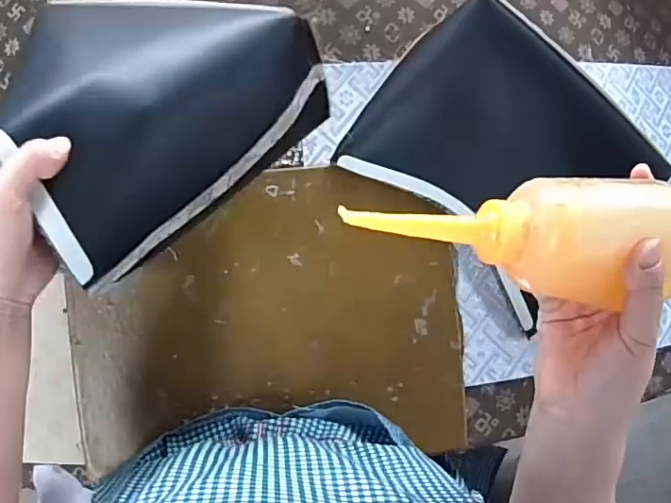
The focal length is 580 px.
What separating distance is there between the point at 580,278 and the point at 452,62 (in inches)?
13.92

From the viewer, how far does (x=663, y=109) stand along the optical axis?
66.4cm

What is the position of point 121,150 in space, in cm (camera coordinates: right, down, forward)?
(-12.9, -6.0, 32.9)

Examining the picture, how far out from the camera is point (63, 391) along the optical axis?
0.544 metres

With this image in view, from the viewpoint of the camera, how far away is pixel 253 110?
15.25 inches

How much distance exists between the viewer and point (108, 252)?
13.34 inches

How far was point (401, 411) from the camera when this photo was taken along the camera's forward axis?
1.916ft

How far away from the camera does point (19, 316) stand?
0.322 metres

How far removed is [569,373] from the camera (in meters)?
0.303

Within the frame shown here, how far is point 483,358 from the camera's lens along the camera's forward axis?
610 millimetres

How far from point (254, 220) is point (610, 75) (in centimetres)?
48.4

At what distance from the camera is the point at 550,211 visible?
0.827 ft

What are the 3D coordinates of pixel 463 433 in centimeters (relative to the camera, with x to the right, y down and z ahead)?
(13.8, 19.7, 59.2)

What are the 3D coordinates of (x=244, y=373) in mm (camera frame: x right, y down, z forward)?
(-91, 124, 570)
